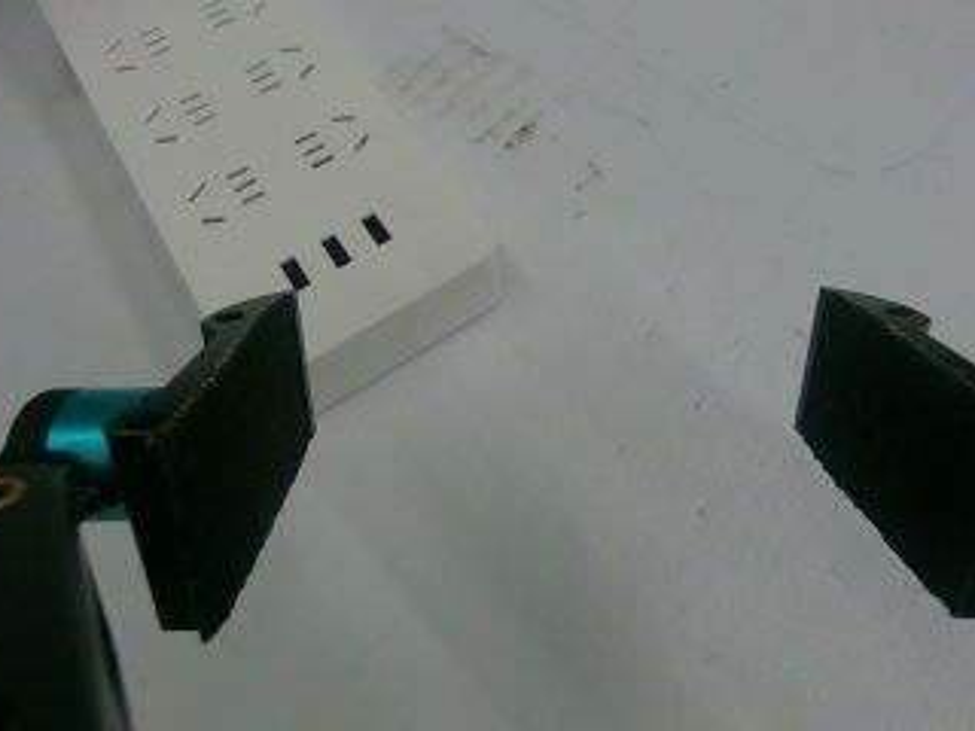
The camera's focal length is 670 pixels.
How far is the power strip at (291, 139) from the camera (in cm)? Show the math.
Real size ~ 8.3 cm
Edges: (155, 221), (372, 91)
Size in pixels = sqrt((372 - 155)**2 + (221 - 91)**2) = 253 px
Depth = focal length * real size / size in pixels = 670 * 8.3 / 253 = 22.0 cm
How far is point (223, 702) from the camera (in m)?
0.17
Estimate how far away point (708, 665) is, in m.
0.17
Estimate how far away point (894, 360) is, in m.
0.09
